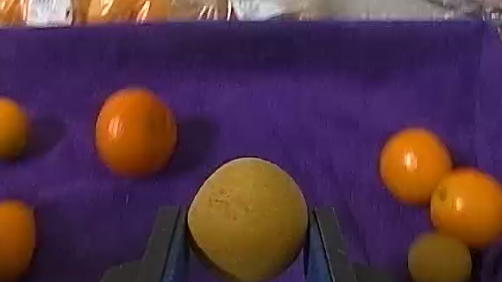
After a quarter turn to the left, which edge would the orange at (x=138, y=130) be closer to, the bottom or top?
bottom
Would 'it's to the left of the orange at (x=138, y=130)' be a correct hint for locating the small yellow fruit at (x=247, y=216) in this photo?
no
